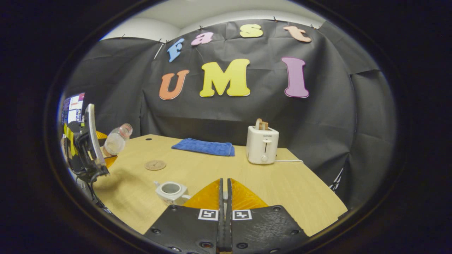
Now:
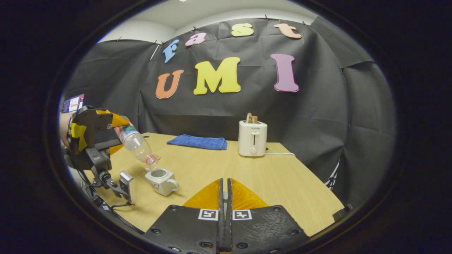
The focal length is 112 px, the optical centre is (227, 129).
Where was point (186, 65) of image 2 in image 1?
[192, 65]
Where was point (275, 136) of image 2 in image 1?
[283, 141]
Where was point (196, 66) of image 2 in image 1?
[203, 67]
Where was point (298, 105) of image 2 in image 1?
[307, 111]
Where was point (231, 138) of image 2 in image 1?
[238, 143]
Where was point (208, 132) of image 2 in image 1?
[214, 136]
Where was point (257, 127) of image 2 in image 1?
[269, 134]
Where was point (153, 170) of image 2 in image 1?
[164, 183]
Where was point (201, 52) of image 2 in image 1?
[208, 52]
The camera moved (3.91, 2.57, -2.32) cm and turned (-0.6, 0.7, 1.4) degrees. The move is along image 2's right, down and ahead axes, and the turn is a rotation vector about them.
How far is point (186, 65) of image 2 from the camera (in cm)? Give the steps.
Same point in image 1: (192, 65)
Lens distortion: too large to triangulate
Depth: about 78.3 cm
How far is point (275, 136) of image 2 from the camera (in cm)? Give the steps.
Same point in image 1: (283, 141)
Lens distortion: too large to triangulate
Depth: about 68.8 cm
